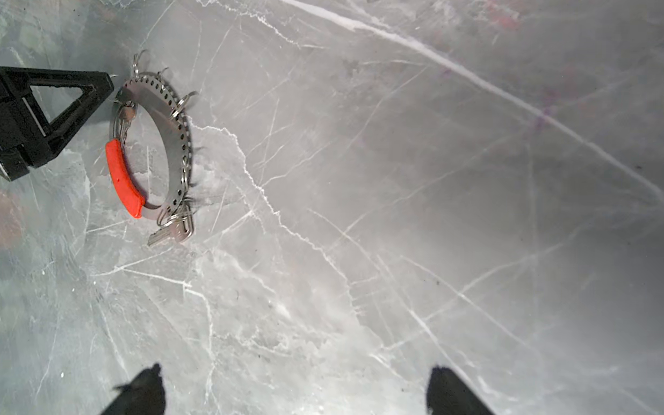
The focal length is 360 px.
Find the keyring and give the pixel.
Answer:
(181,148)

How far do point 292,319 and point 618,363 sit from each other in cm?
13.6

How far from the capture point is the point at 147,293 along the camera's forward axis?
0.886 ft

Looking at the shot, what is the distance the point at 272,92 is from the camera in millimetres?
222

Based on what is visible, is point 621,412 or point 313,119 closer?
point 621,412

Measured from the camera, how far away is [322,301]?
0.196 metres

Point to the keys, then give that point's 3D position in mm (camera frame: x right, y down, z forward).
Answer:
(171,233), at (-120, 18, 260)

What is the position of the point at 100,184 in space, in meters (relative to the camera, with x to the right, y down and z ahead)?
(-0.216, -0.020, 0.315)

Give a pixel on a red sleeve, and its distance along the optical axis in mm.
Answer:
(122, 178), 287 mm

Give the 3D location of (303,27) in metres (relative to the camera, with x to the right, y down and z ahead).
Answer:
(-0.018, -0.103, 0.213)

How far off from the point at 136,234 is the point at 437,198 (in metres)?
0.235

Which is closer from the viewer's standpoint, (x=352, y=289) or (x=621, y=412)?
(x=621, y=412)

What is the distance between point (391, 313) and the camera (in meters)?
0.179

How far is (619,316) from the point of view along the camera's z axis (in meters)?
0.141

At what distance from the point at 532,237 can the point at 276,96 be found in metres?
0.151

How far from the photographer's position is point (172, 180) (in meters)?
0.264

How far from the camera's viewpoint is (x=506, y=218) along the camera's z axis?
0.519 feet

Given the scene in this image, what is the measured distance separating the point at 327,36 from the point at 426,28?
2.23 inches

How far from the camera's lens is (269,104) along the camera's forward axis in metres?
0.222

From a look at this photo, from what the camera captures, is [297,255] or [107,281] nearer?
[297,255]
